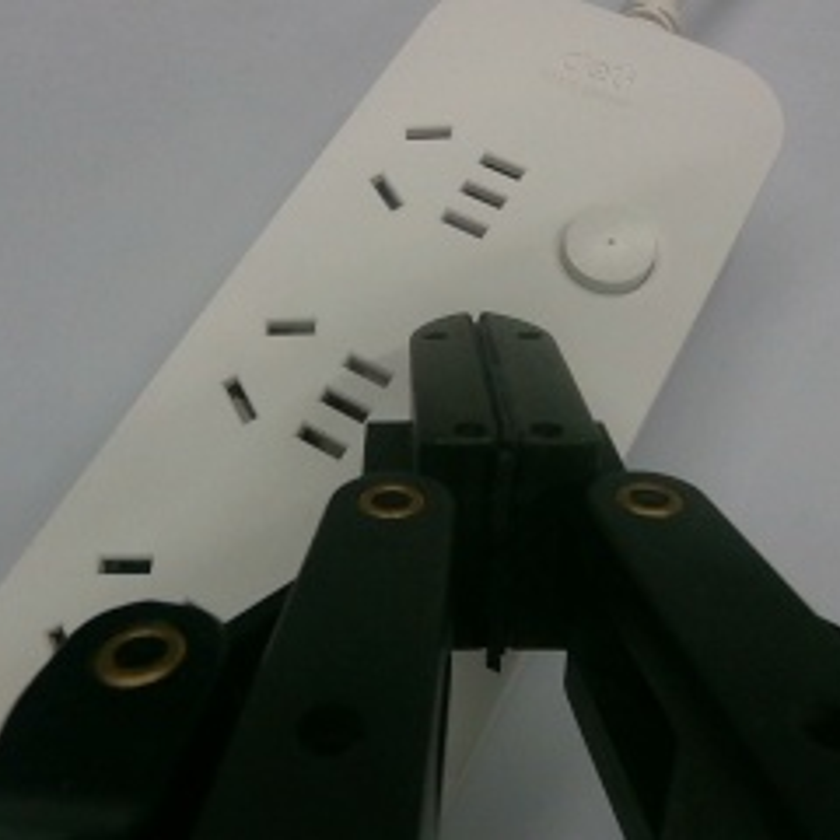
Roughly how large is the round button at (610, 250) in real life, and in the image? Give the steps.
Real span ~ 1.4 cm
Opposite edges: (561, 250), (656, 250)
Span in the image = 656 - 561 = 95 px
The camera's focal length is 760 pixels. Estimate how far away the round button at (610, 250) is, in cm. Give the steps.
Distance from the camera = focal length * real span / span in the image = 760 * 1.4 / 95 = 11.2 cm
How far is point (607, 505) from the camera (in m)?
0.07
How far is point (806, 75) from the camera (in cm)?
17.1
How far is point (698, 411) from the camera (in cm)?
14.3
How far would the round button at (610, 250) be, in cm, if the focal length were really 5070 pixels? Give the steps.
Distance from the camera = focal length * real span / span in the image = 5070 * 1.4 / 95 = 74.7 cm
